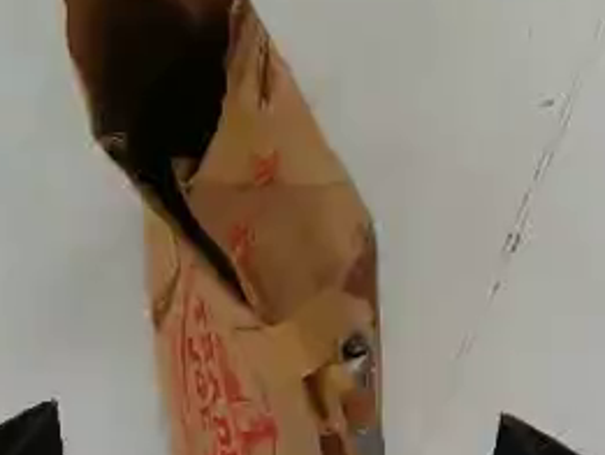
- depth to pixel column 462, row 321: 20 inches.
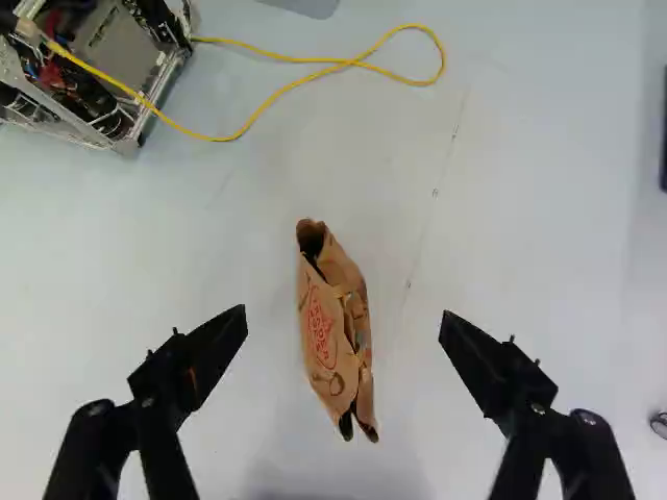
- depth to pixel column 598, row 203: 31 inches.
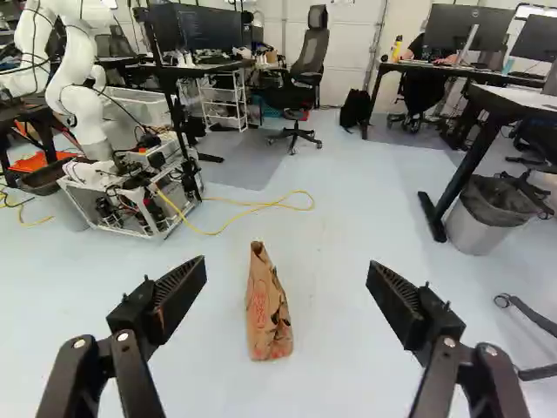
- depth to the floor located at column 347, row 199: 67 inches.
